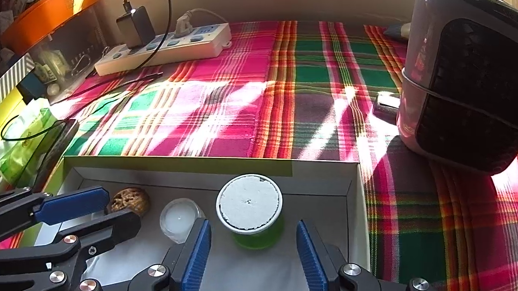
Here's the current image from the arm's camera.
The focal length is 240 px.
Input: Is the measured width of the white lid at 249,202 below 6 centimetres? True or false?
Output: True.
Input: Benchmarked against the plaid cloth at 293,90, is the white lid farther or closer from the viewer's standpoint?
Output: Closer.
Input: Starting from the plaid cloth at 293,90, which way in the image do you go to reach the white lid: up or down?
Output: Down.
